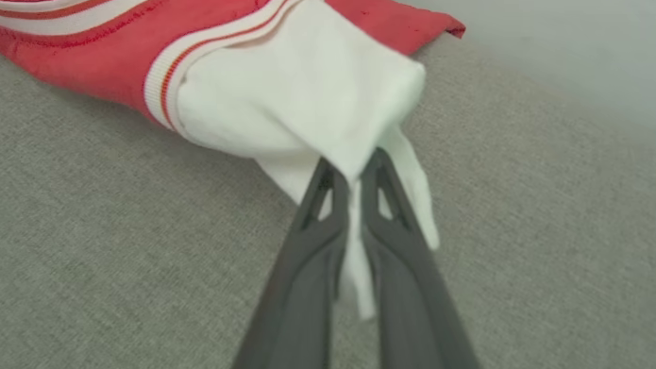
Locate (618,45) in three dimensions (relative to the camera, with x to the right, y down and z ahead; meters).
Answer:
(0.288, -0.136, 0.427)

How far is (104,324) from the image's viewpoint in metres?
0.181

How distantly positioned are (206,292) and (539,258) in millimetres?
156

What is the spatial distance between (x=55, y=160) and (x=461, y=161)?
0.652 feet

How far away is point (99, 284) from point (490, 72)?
10.38 inches

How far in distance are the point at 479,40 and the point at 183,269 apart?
1.425 feet

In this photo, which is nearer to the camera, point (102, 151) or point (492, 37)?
point (102, 151)

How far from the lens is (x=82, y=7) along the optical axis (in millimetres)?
202

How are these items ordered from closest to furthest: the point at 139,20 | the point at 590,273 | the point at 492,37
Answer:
the point at 139,20
the point at 590,273
the point at 492,37

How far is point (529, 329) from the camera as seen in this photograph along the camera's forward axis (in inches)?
8.10

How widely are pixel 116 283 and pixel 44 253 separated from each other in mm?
32

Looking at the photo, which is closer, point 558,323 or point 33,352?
point 33,352

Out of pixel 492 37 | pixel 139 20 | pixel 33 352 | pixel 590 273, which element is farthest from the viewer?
pixel 492 37

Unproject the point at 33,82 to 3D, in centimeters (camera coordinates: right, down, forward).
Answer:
(-14.8, -5.1, 23.2)

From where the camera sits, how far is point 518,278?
0.713 feet

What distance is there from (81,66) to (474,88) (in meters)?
0.222

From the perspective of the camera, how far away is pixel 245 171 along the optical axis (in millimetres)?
222

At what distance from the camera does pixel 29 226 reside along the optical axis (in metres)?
0.195

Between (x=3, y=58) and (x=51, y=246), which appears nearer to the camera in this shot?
(x=51, y=246)

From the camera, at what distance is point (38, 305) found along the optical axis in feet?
0.596

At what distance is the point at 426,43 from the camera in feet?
1.029

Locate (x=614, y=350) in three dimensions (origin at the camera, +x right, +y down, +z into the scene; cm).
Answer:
(12.9, 7.5, 20.7)

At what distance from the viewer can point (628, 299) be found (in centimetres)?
22.2
